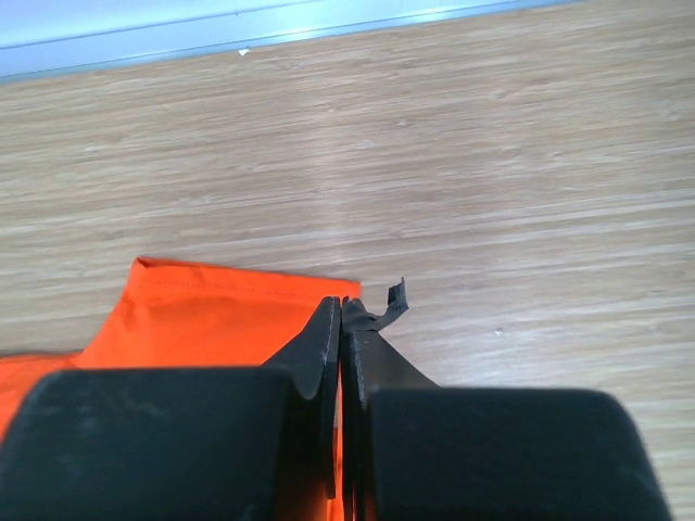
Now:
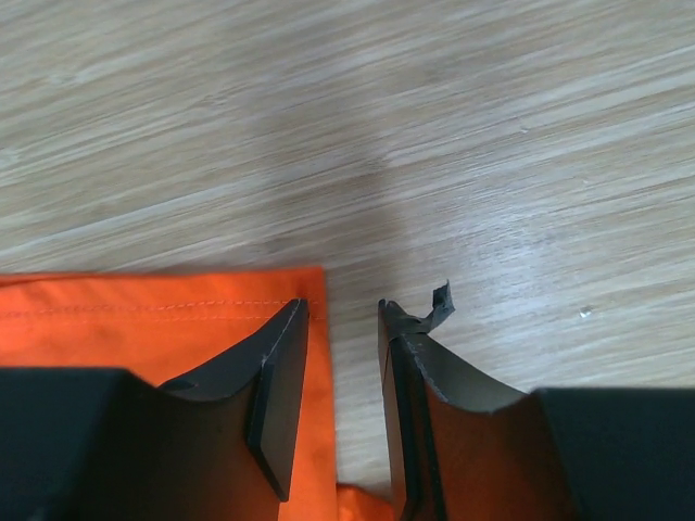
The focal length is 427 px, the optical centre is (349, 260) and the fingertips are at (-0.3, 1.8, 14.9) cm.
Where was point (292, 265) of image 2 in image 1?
[343, 280]
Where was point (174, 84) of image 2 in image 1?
[301, 180]
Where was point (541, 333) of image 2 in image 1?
[473, 340]
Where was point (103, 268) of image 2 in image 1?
[238, 265]
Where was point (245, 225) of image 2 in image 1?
[322, 254]
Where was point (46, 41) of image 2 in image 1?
[245, 151]
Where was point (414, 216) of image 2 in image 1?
[410, 264]
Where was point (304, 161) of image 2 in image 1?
[359, 227]
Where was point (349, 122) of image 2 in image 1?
[385, 212]
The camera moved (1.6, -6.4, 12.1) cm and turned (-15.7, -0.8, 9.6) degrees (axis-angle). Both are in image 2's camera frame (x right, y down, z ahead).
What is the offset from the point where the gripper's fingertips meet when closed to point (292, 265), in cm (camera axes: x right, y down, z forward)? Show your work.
Same point in image 1: (343, 280)
Lens distortion: small
With the camera's turn undone = (343, 280) rotated by (15.7, 0.8, -9.6) degrees = (342, 162)
Parallax in y = 162 - 265 = -103 px
Pixels from centre = 162 - 260 = -98 px
Depth = (focal length * move down - pixels from centre * move ahead) / parallax = (427 * (-6.4) - (-98) * 12.1) / (-103) = (-2732.8 - (-1185.8)) / (-103) = -1547 / (-103) = 15.0 cm
Right of the camera = (x - centre x) * depth / focal length = (292 - 349) * 15.0 / 427 = -2.0 cm
Down from the camera = (y - centre y) * depth / focal length = (265 - 260) * 15.0 / 427 = 0.2 cm
From the fingertips = (right, down, depth) - fingertips = (-2.0, 0.2, 15.0) - (-0.3, 1.8, 14.9) = (-1.7, -1.6, 0.1) cm
Between the fingers? maybe
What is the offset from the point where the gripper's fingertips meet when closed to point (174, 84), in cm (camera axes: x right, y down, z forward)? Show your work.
Same point in image 1: (301, 180)
Lens distortion: small
With the camera's turn undone = (301, 180) rotated by (15.7, 0.8, -9.6) degrees = (279, 60)
Parallax in x = 279 - 174 = 105 px
Pixels from centre = 279 - 349 = -70 px
Depth = (focal length * move right - pixels from centre * move ahead) / parallax = (427 * 1.6 - (-70) * 12.1) / 105 = (683.2 - (-847)) / 105 = 1530.2 / 105 = 14.6 cm
Right of the camera = (x - centre x) * depth / focal length = (174 - 349) * 14.6 / 427 = -6.0 cm
Down from the camera = (y - centre y) * depth / focal length = (84 - 260) * 14.6 / 427 = -6.0 cm
From the fingertips = (right, down, depth) - fingertips = (-6.0, -6.0, 14.6) - (-0.3, 1.8, 14.9) = (-5.7, -7.8, -0.3) cm
Between the fingers? no
